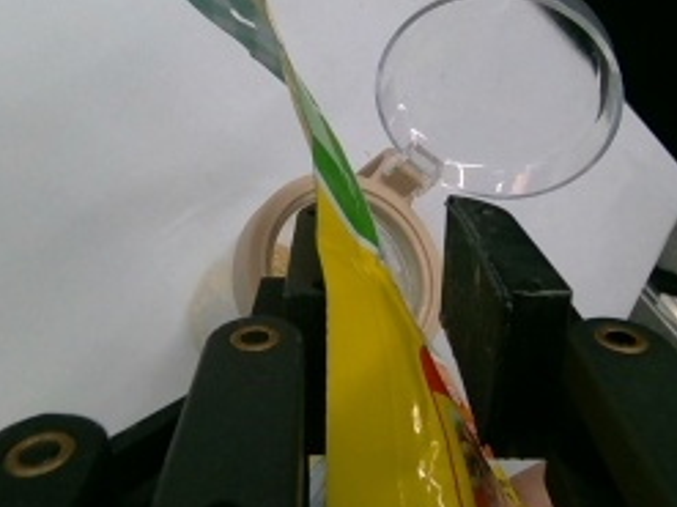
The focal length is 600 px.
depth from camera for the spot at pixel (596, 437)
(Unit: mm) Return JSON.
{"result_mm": 66}
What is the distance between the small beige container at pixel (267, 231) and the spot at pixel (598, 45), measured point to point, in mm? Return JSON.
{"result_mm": 119}
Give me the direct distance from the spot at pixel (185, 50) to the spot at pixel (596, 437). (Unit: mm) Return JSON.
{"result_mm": 304}
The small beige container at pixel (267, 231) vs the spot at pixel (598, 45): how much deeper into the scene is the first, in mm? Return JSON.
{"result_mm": 35}
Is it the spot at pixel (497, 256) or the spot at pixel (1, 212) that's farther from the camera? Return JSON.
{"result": "spot at pixel (1, 212)"}
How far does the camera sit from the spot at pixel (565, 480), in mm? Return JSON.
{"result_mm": 74}
